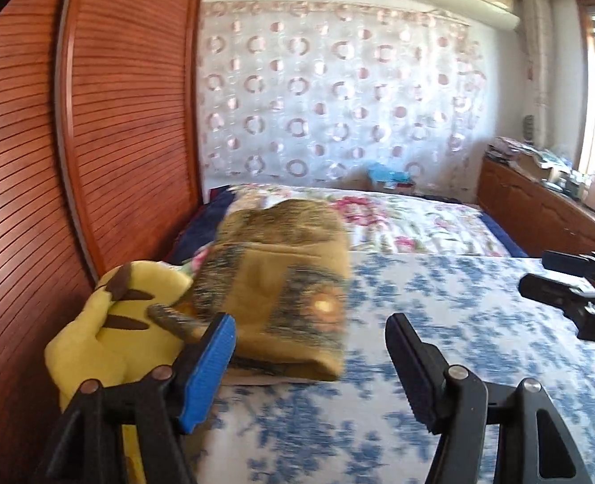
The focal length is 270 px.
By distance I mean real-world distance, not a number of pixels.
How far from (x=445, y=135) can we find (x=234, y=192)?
1.643 m

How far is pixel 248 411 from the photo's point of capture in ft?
0.639

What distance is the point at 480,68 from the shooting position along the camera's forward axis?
148.2 centimetres

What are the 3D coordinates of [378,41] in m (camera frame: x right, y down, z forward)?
(0.560, -1.449, 1.522)

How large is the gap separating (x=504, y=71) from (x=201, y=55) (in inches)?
96.68

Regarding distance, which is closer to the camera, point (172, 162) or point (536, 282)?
point (536, 282)

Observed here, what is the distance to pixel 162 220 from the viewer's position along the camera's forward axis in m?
0.906

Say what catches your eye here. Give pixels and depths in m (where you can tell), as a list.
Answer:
- wooden slatted headboard (69,151)
- yellow plush toy (109,329): 0.348 m
- wooden cabinet (550,218)
- curtain (336,97): 1.769 m

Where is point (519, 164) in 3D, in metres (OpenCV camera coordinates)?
(1.579, -0.568, 1.428)

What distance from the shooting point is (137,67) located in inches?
23.36

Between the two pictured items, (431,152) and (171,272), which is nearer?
(171,272)

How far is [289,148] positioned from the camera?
196.9 cm

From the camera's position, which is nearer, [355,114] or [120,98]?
[120,98]

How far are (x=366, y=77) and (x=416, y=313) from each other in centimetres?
190.8

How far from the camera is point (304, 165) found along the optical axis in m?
2.027

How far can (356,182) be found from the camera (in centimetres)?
206.3

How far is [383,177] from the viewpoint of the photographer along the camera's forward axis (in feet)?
6.227

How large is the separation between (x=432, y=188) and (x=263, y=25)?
1826 millimetres
